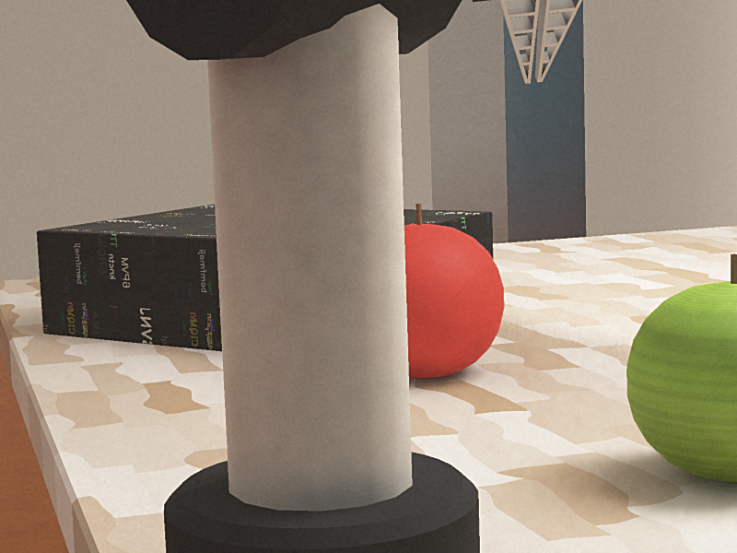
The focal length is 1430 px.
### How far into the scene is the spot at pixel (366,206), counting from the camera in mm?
Approx. 361 millimetres.

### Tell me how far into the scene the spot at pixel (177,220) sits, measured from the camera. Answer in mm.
Approx. 860 millimetres.

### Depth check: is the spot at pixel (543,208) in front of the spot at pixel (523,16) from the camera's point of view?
Nope.

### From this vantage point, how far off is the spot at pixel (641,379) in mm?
Approx. 488 millimetres.

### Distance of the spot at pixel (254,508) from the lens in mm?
Approx. 371 millimetres.

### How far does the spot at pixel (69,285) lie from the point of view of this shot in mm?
Approx. 822 millimetres.

